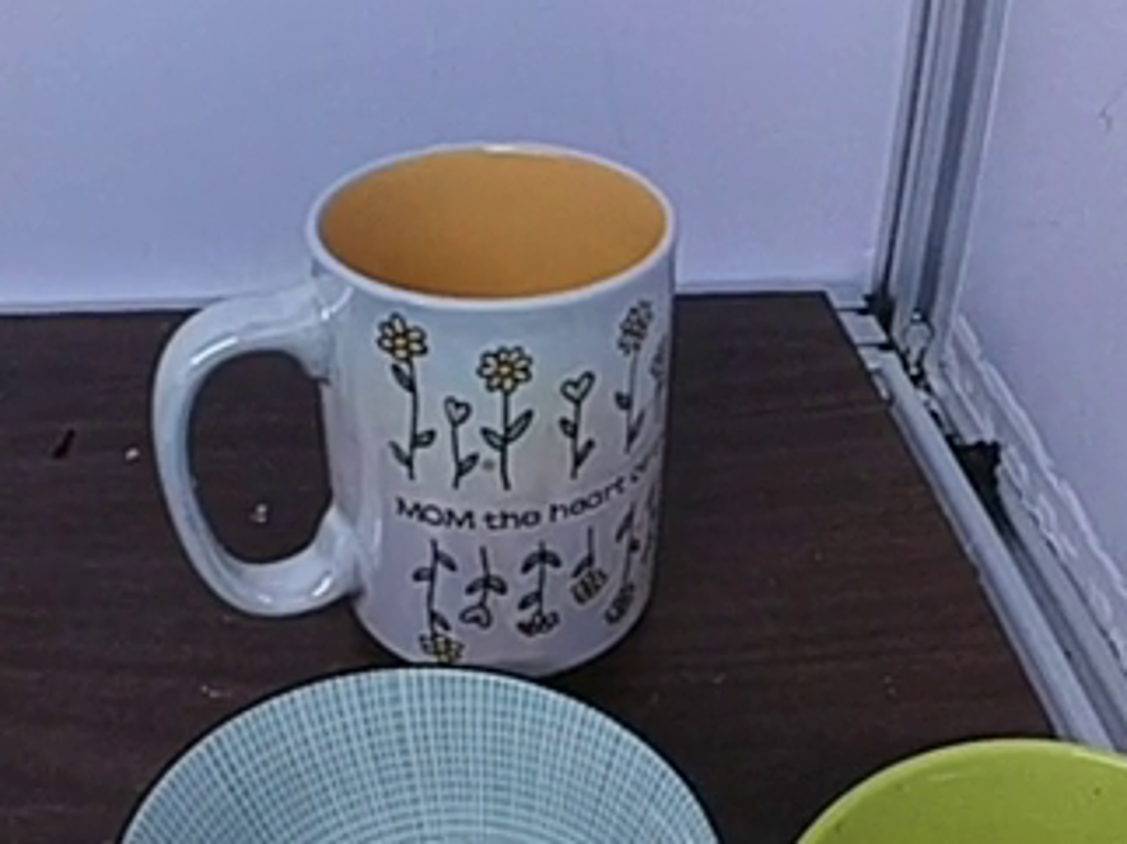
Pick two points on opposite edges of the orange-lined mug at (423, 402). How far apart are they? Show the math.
Real span ≈ 11.8 cm
Edge pixels: (155, 382), (661, 420)
Span in the image = √((661 - 155)² + (420 - 382)²) = 507 px
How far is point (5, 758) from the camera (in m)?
0.27
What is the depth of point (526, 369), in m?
0.25
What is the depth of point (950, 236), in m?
0.51
